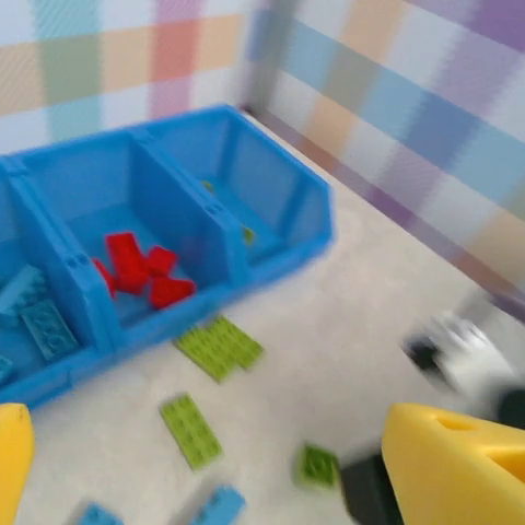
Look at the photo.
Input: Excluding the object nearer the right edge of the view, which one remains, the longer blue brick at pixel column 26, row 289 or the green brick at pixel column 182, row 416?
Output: the longer blue brick
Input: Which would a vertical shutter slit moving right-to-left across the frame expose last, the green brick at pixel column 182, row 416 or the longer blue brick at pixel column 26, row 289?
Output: the longer blue brick
